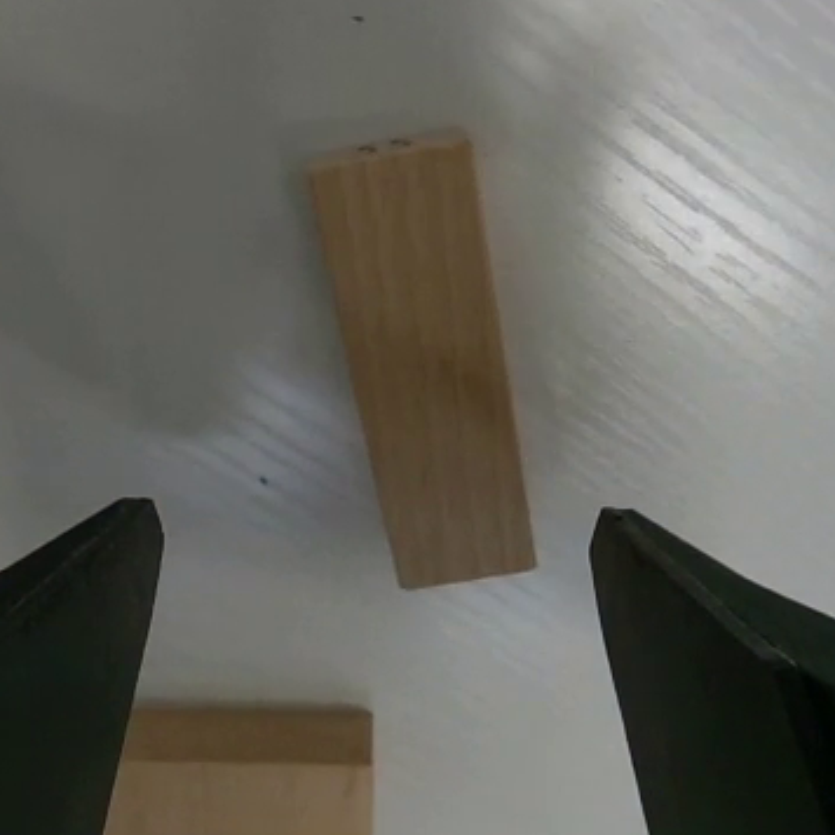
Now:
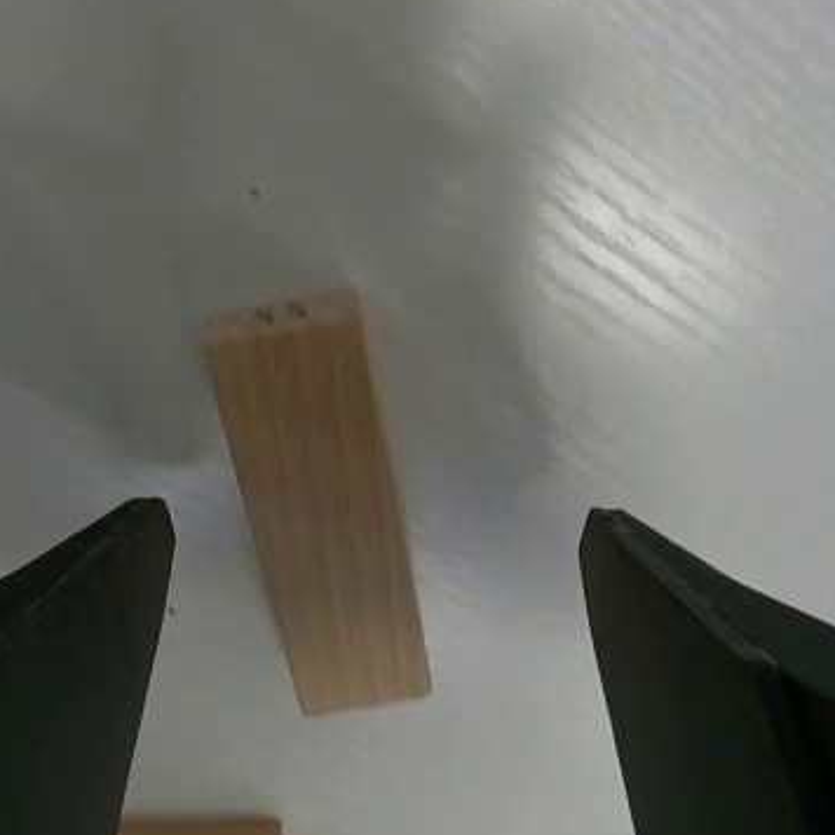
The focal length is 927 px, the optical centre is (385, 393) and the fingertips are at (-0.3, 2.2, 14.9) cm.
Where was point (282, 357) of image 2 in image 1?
[388, 187]
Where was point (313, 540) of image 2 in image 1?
[415, 396]
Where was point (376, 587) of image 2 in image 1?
[480, 451]
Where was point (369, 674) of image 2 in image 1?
[471, 546]
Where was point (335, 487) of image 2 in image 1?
[440, 334]
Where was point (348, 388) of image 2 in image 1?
[455, 222]
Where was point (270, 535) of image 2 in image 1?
[372, 389]
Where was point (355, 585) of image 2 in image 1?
[458, 448]
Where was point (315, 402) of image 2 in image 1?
[421, 237]
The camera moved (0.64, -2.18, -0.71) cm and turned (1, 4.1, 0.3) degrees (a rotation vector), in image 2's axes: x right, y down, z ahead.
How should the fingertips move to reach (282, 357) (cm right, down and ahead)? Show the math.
Match in image 1: (388, 187)
Lens distortion: small
Without the rotation = (388, 187) rotated by (-1, -4.1, -0.3) degrees = (321, 204)
Shift in y = 204 − 357 = -153 px
Pixels from centre = 204 − 393 = -189 px
Depth = (focal length × move down − pixels from centre × move ahead) ÷ shift = (927 × (-2.18) − (-189) × (-0.71)) ÷ (-153) = (-2020.86 − 134.19) ÷ (-153) = -2155.05 ÷ (-153) = 14.1 cm
Right of the camera = (x − centre x) × depth ÷ focal length = (282 − 385) × 14.1 ÷ 927 = -1.6 cm
Down from the camera = (y − centre y) × depth ÷ focal length = (357 − 393) × 14.1 ÷ 927 = -0.5 cm
Offset = (right, down, depth) − fingertips = (-1.6, -0.5, 14.1) − (-0.3, 2.2, 14.9) = (-1.3, -2.7, -0.8) cm
Between the fingers? no
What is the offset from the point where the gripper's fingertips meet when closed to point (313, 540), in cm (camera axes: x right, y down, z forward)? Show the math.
Match in image 1: (415, 396)
Lens distortion: small
Without the rotation = (415, 396) rotated by (-1, -4.1, -0.3) degrees = (349, 412)
Shift in y = 412 − 540 = -128 px
Pixels from centre = 412 − 393 = 19 px
Depth = (focal length × move down − pixels from centre × move ahead) ÷ shift = (927 × (-2.18) − 19 × (-0.71)) ÷ (-128) = (-2020.86 − (-13.49)) ÷ (-128) = -2007.37 ÷ (-128) = 15.7 cm
Right of the camera = (x − centre x) × depth ÷ focal length = (313 − 385) × 15.7 ÷ 927 = -1.2 cm
Down from the camera = (y − centre y) × depth ÷ focal length = (540 − 393) × 15.7 ÷ 927 = 2.5 cm
Offset = (right, down, depth) − fingertips = (-1.2, 2.5, 15.7) − (-0.3, 2.2, 14.9) = (-0.9, 0.3, 0.8) cm
Between the fingers? yes
